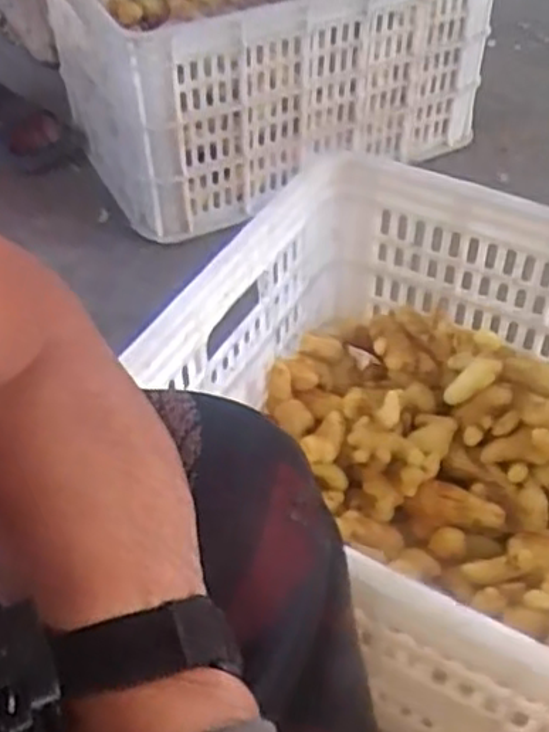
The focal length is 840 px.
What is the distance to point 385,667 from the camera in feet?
1.749

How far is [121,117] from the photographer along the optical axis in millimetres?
990

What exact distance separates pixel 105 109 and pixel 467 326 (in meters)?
0.552

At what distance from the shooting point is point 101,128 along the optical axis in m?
1.095

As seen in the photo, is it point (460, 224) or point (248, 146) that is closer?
point (460, 224)

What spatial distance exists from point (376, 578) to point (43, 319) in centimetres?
23.7

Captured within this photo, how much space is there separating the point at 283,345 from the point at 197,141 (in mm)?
353

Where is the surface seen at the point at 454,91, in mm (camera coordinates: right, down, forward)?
(248, -379, 1138)

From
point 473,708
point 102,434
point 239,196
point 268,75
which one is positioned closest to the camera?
point 102,434

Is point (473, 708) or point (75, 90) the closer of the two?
point (473, 708)

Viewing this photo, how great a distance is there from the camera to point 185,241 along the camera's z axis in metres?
1.034

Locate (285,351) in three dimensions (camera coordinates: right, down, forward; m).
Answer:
(0.011, -0.014, 0.793)

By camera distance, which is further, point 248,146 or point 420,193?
point 248,146

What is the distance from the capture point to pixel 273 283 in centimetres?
69.7

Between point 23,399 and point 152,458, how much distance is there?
0.049m

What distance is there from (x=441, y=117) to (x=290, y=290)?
0.534 m

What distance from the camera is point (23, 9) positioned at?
139.1 centimetres

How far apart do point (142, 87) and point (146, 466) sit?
0.709 m

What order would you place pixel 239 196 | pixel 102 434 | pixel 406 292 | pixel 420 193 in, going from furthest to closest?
pixel 239 196 → pixel 406 292 → pixel 420 193 → pixel 102 434

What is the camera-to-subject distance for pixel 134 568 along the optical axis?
0.909 ft

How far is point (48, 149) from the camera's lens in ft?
3.895

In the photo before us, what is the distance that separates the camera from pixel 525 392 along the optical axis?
0.751 meters

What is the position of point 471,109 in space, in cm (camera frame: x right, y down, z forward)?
(27.9, -36.2, 116.7)
